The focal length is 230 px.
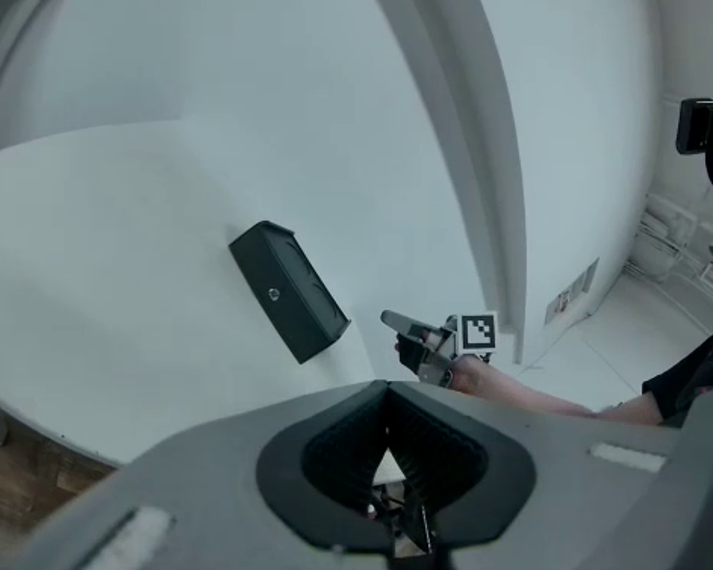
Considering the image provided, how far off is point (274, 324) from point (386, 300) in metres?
0.562

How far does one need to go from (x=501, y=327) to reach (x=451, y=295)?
635 mm

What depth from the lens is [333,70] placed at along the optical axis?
0.408 metres

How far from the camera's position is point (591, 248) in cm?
87.1

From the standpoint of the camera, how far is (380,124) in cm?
50.9

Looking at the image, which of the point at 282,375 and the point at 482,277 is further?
the point at 482,277

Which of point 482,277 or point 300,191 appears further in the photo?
point 482,277

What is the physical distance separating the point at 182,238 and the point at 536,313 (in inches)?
57.86

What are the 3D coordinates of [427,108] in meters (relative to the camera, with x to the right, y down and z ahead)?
(0.181, -0.475, 0.495)

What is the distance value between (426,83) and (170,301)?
70.2 cm

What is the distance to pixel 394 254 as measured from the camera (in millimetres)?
765

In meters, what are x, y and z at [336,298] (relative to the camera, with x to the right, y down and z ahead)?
(-0.071, 0.049, 0.818)

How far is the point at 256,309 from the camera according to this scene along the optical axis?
37.1 cm

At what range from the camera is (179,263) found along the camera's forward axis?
26.5 centimetres

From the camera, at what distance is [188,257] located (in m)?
0.286

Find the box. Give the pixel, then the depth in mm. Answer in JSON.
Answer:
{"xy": [289, 291], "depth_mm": 377}

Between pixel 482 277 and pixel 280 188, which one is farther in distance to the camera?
pixel 482 277

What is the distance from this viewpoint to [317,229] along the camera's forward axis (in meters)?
0.652
